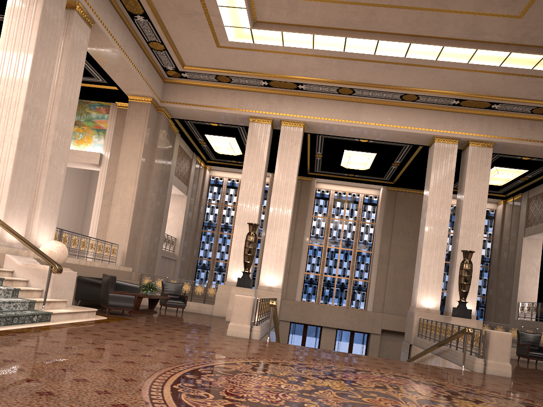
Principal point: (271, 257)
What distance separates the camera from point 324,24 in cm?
1117

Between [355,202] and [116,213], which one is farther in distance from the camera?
[355,202]

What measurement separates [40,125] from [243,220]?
673cm

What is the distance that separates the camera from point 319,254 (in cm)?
2167

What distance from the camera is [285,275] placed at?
2104cm

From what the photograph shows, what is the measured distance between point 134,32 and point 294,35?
424 cm

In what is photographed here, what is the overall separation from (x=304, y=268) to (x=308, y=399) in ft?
56.9

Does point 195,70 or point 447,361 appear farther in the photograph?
point 195,70

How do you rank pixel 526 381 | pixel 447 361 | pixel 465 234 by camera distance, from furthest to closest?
pixel 465 234, pixel 447 361, pixel 526 381

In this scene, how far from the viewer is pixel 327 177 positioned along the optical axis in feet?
69.2

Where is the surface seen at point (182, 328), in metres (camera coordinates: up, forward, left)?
(-1.40, 9.10, 1.74)

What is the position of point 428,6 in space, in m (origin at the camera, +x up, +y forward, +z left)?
(5.36, 9.99, -3.35)

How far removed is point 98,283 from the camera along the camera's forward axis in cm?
1084

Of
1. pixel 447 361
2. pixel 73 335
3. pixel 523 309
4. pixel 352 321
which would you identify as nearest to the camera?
pixel 73 335

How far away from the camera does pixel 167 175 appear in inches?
660

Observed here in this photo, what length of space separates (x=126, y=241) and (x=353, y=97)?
8.23 meters

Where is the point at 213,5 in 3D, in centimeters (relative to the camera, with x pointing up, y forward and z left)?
(582, 1080, 134)

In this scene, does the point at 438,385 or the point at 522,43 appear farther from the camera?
the point at 522,43

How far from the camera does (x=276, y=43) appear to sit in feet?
39.7

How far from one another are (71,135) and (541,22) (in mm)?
10417

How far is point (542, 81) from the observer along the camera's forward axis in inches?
477

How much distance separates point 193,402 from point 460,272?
10.7 m

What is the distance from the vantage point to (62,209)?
20.7 metres
